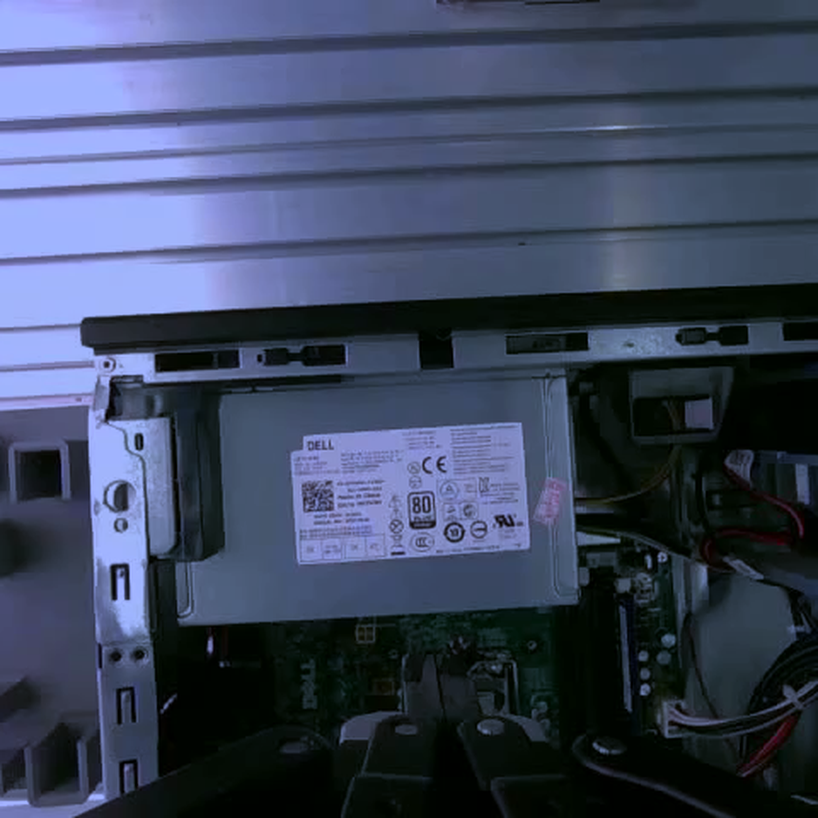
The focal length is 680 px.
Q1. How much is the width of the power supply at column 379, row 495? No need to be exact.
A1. Approx. 3 inches.

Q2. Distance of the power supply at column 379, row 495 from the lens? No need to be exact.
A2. Approx. 9 inches.

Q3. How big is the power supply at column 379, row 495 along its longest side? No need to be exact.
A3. Approx. 4 inches.

